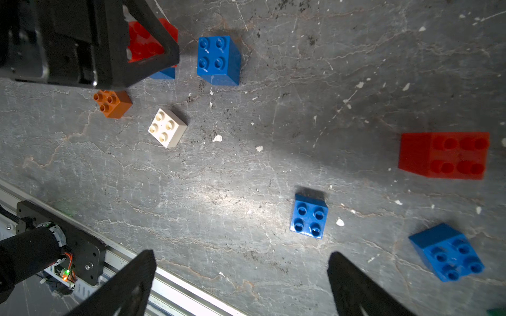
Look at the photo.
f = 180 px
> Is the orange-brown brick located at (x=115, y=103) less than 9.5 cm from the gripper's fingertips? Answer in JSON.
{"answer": false}
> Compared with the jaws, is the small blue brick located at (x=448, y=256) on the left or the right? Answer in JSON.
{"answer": "right"}
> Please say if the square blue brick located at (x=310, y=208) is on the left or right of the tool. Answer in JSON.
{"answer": "right"}
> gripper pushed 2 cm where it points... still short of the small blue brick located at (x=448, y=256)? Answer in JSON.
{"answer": true}
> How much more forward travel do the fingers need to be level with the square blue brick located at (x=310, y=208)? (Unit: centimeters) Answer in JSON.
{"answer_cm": 7.4}
